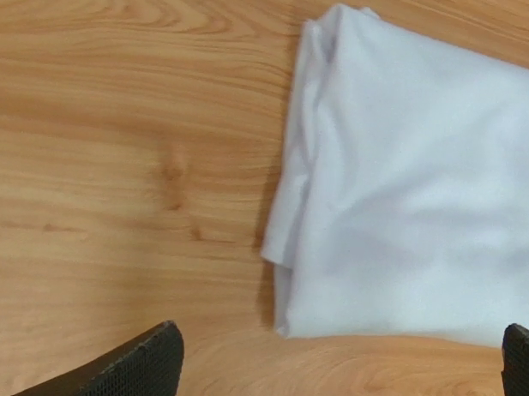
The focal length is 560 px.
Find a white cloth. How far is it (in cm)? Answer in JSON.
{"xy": [448, 146], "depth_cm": 34.6}
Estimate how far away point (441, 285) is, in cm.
33.7
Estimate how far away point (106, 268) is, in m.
0.30
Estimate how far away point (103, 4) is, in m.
0.30
